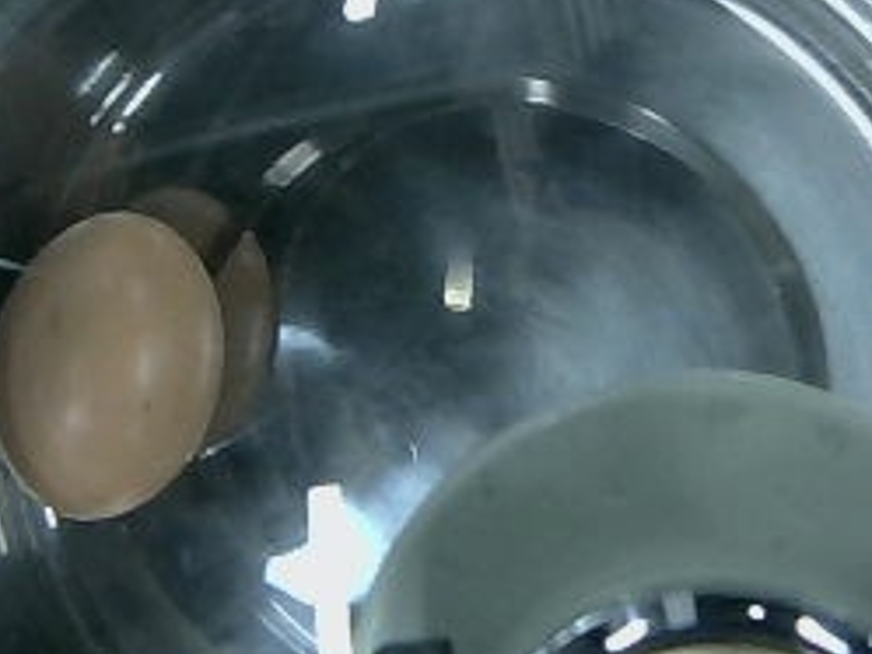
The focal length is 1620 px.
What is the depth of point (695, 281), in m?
0.286
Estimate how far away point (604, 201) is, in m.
0.286
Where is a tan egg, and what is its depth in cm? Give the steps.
Pixel: (106, 333)
Endpoints: (106, 215), (106, 515)
Apparent span = 515 − 215 = 300 px
Real span ≈ 5.5 cm
Depth = focal length × real span ÷ apparent span = 1620 × 5.5 ÷ 300 = 29.7 cm
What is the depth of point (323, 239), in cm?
30.2
